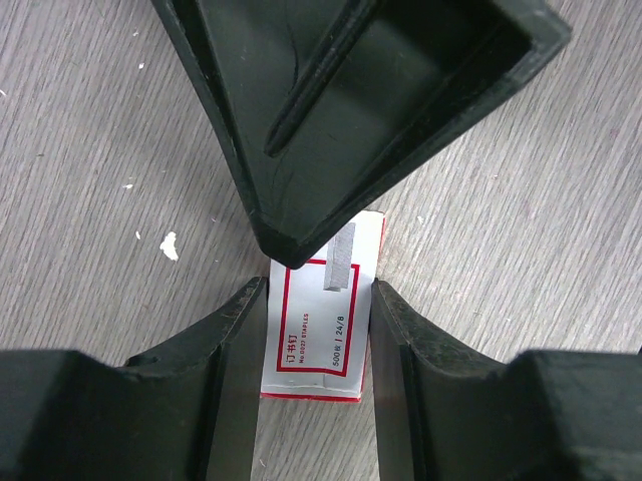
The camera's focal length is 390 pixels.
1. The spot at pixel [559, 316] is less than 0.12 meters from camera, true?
No
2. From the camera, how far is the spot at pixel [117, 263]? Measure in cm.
Roughly 14.9 centimeters from the viewpoint.
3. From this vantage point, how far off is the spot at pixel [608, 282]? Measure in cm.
Estimated at 15.8 centimeters.
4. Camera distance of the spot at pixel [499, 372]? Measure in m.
Looks like 0.042 meters.
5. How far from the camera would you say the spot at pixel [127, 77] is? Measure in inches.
The spot at pixel [127, 77] sits about 5.7 inches away.
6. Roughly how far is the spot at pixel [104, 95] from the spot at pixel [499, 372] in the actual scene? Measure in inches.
6.2 inches
